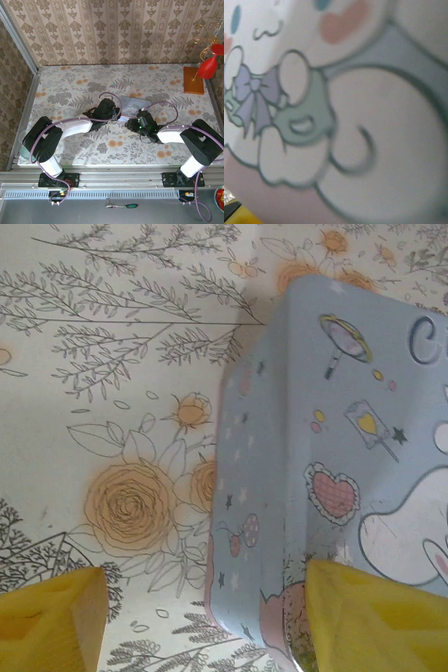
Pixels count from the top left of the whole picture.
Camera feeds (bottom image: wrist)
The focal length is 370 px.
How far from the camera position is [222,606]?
141mm

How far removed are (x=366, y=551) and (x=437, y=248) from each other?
0.983ft

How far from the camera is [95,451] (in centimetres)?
16.0

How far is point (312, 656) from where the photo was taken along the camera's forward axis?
0.307 feet

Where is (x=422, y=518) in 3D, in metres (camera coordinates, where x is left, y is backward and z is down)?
(-0.061, -0.116, 0.022)

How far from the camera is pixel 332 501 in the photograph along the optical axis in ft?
0.35

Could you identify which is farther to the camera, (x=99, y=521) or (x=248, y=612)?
(x=99, y=521)

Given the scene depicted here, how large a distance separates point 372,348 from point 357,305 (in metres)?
0.02

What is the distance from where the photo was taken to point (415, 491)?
0.389 feet

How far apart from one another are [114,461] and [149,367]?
0.168 feet

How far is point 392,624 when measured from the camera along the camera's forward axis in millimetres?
75

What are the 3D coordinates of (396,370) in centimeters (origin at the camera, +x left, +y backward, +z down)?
(-5.9, -12.9, -2.6)

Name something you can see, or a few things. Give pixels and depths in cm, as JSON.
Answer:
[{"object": "tin", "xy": [346, 411], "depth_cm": 11.8}]

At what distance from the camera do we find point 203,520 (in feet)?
0.55

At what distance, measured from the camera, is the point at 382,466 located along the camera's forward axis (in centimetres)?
11.7

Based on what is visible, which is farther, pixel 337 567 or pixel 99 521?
pixel 99 521

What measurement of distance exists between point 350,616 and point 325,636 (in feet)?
0.06
